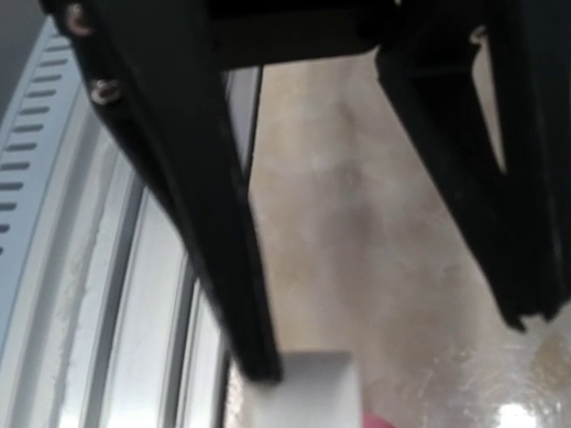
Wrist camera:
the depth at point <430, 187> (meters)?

0.214 m.

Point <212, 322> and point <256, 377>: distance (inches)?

5.0 in.

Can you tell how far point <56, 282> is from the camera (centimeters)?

21.4 cm.

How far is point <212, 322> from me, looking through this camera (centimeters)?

19.9 cm.

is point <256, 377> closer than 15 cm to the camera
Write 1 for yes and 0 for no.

1

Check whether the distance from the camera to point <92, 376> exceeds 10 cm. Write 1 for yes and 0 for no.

1

